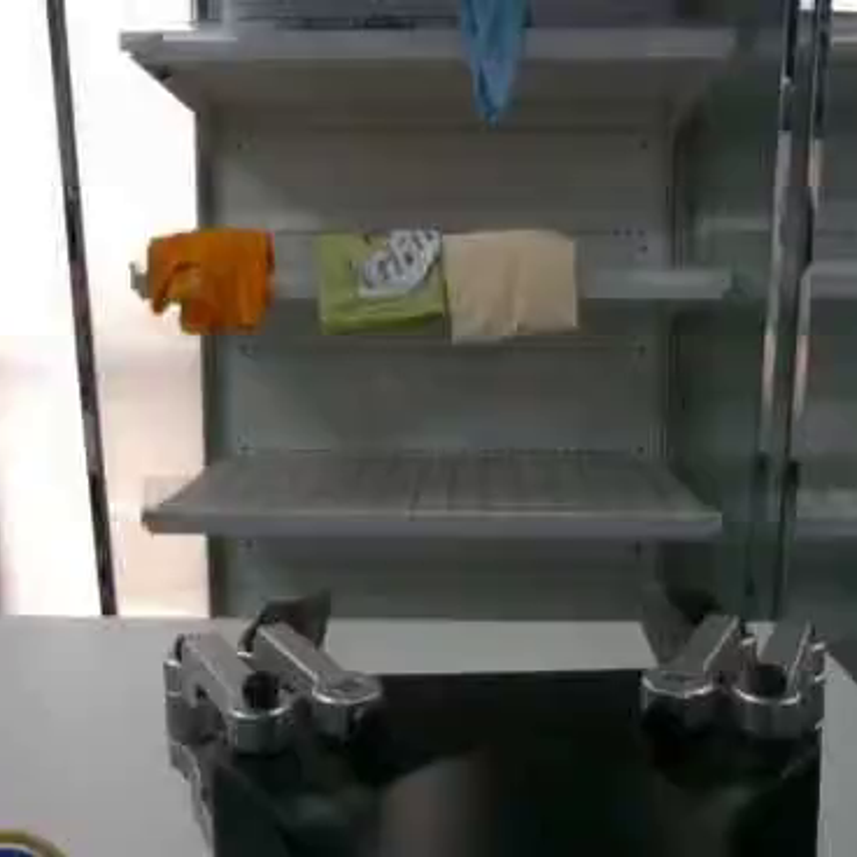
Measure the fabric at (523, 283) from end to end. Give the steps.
Actual span ≈ 18.3 cm
Edge pixels: (447, 289), (572, 280)
Apparent span = sqrt((572 - 447)^2 + (289 - 280)^2) = 125 px
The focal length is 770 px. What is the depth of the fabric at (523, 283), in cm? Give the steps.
Distance = focal length * actual span / apparent span = 770 * 18.3 / 125 = 112.7 cm
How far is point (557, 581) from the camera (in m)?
1.554
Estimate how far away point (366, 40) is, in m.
1.124
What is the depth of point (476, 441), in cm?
155.4
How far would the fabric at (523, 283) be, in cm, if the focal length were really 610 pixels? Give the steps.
Distance = focal length * actual span / apparent span = 610 * 18.3 / 125 = 89.3 cm
